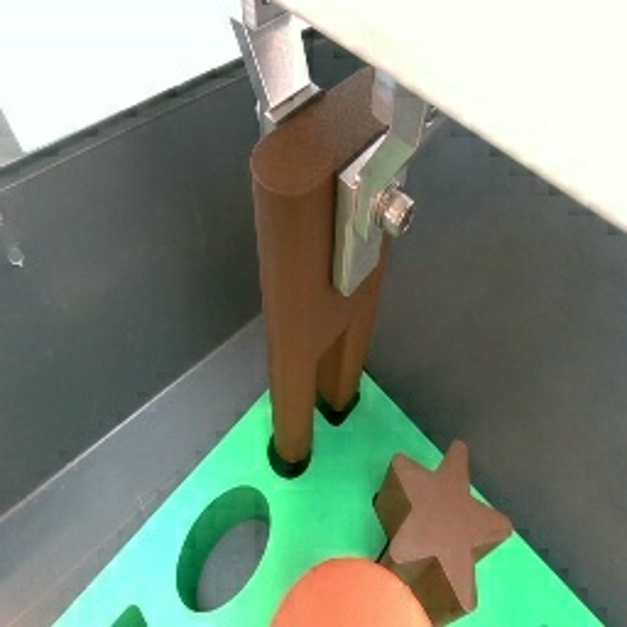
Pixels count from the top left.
point 331,126 observed depth	12.1 centimeters
foreground pick, point 268,593 vs point 383,55	point 383,55
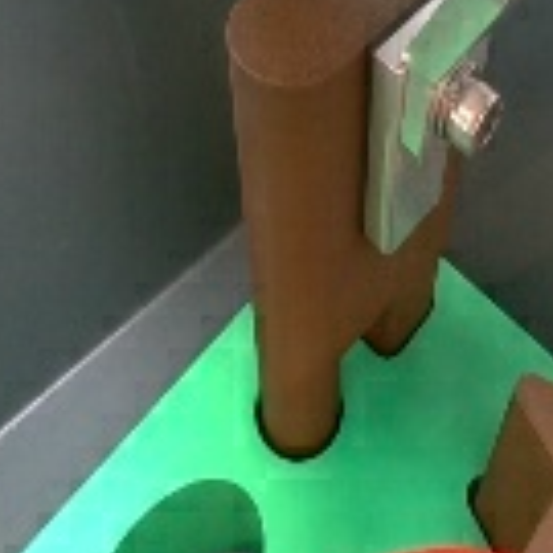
point 301,530 observed depth	17.3 centimeters
foreground pick, point 370,448 vs point 88,235	point 370,448
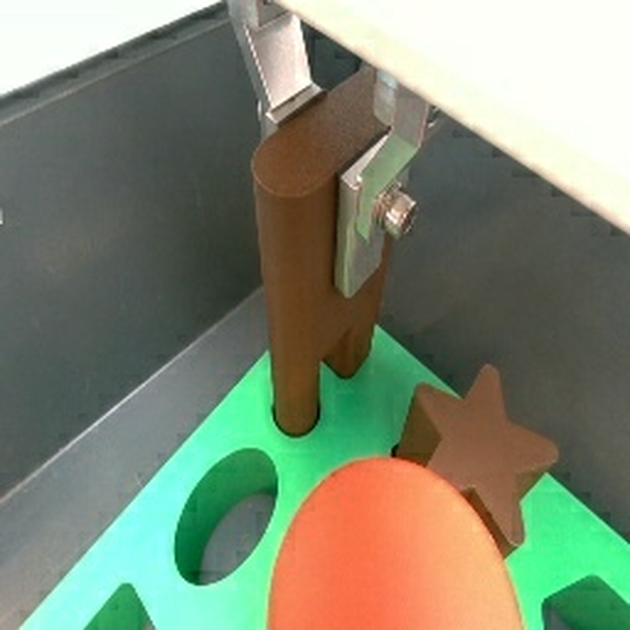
point 525,412 observed depth	22.7 centimeters
foreground pick, point 510,466 vs point 269,328	point 510,466
